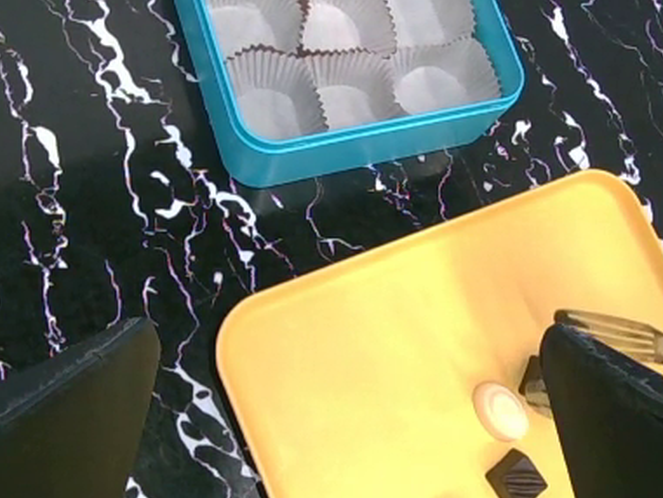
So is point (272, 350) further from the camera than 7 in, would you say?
Yep.

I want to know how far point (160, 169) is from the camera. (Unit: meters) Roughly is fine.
Approx. 0.40 m.

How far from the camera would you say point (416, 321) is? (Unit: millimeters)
Approx. 409 mm.

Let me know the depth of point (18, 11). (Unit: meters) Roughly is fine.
Approx. 0.41 m.

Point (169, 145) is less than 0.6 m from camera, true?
Yep.

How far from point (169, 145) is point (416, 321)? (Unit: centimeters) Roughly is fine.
Approx. 18 cm.

